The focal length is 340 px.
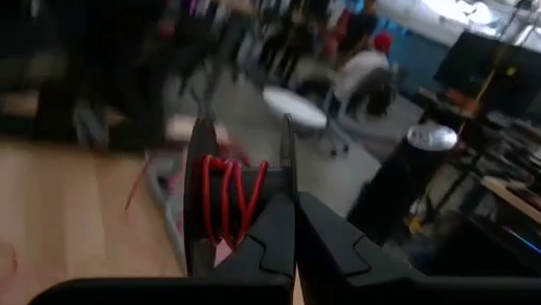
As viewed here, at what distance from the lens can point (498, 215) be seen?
2.14 m

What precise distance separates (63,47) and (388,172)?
89.3cm

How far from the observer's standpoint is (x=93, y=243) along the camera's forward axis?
417mm

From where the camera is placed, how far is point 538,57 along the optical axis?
203.5cm

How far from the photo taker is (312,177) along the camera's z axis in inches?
113.44

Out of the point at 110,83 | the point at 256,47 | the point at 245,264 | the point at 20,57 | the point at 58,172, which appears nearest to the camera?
the point at 245,264

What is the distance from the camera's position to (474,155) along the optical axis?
8.138ft

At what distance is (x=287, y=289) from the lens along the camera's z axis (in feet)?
0.12

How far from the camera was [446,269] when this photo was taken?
1863 mm

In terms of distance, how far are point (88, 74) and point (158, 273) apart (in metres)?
0.28

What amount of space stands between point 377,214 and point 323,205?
97.6 centimetres

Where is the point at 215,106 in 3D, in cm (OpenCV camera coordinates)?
(-52.4, -43.3, 318.7)

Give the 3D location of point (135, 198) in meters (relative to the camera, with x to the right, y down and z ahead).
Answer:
(-0.208, 0.071, 0.518)

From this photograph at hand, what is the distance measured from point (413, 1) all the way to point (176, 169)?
15.048 ft

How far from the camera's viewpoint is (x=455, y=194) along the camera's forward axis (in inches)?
101.71

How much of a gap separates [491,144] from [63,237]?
8.708ft

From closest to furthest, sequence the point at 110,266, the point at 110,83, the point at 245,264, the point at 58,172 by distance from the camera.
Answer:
1. the point at 245,264
2. the point at 110,83
3. the point at 110,266
4. the point at 58,172

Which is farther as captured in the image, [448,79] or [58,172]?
[448,79]

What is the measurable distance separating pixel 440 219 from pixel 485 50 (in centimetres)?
123.7

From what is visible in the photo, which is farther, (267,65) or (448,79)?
(267,65)

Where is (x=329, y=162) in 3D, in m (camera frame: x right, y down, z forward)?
(0.566, 0.101, 3.333)

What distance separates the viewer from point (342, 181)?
3.07 meters

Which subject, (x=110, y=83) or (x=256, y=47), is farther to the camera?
(x=256, y=47)
